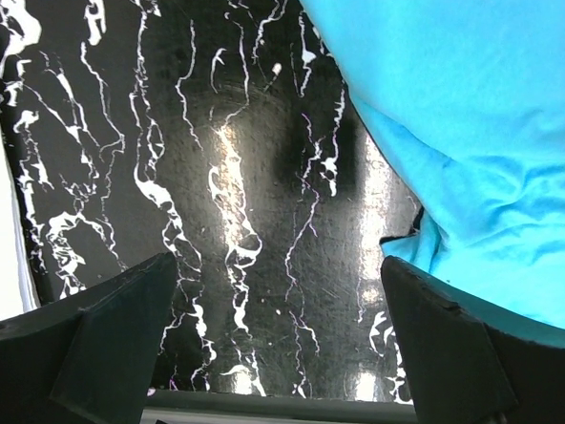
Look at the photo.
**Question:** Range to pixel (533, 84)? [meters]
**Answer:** Roughly 0.195 m

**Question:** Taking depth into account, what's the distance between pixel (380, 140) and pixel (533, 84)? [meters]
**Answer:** Roughly 0.084 m

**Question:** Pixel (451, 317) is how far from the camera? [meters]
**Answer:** Roughly 0.092 m

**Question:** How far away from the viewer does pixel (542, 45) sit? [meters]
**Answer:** Roughly 0.184 m

